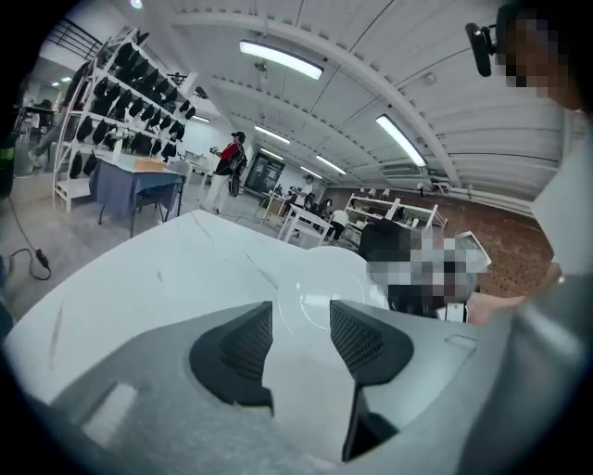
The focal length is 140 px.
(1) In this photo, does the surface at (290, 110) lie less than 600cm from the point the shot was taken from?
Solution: yes
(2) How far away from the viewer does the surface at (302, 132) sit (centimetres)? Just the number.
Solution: 371.0
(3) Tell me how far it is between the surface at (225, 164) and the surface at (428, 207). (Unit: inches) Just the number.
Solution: 172.7
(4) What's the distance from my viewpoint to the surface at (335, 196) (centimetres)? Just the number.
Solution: 528.7
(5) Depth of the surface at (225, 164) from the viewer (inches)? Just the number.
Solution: 89.9
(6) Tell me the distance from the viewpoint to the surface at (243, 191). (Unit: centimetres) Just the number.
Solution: 478.4
